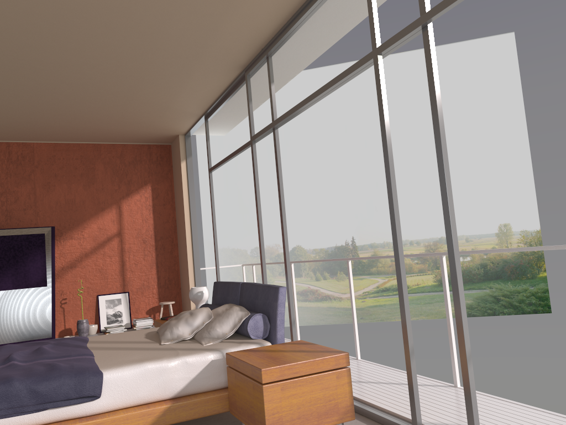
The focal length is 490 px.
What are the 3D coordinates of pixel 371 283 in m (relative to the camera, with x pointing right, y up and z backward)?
(4.19, -3.35, -23.30)

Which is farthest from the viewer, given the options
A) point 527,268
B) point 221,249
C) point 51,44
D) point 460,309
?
point 221,249

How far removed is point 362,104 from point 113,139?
18122 millimetres

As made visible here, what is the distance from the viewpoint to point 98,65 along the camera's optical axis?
476cm

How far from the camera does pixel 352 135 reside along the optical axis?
78.6 ft

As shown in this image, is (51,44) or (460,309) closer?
(460,309)

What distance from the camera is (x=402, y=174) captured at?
23.2 meters

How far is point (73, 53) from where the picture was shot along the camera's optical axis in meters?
4.47

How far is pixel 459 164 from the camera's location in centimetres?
2260

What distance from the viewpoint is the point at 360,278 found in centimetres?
2344

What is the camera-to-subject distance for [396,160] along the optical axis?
76.6ft

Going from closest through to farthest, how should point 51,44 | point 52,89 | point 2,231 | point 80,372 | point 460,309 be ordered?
point 460,309, point 80,372, point 51,44, point 52,89, point 2,231

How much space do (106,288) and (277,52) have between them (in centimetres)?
457

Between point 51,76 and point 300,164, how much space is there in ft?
65.2

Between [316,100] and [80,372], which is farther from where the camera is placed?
[316,100]

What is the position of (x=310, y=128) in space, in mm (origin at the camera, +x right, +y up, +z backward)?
(1396, 4217, -24523)

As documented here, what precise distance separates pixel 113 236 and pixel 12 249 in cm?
141

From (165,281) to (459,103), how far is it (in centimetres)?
1907

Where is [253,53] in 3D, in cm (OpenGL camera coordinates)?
(-29, 156, -481)

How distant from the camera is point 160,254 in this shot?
781cm

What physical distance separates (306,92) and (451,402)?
22586 millimetres

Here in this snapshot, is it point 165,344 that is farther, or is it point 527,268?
point 527,268

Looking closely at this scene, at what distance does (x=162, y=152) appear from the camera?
802 centimetres
